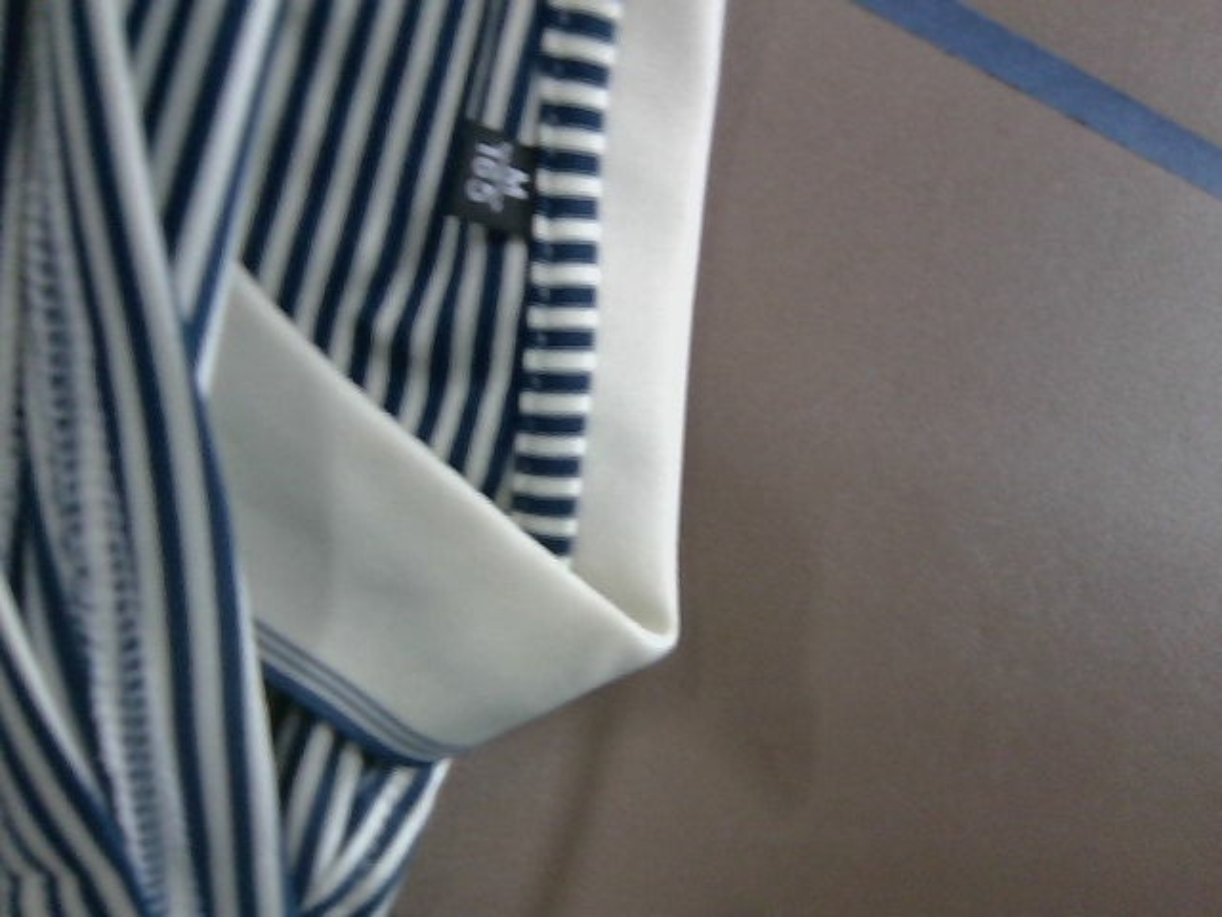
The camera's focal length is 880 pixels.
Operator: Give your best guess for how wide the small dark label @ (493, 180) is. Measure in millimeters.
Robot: About 11 millimeters.
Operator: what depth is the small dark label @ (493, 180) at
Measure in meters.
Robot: About 0.130 meters.
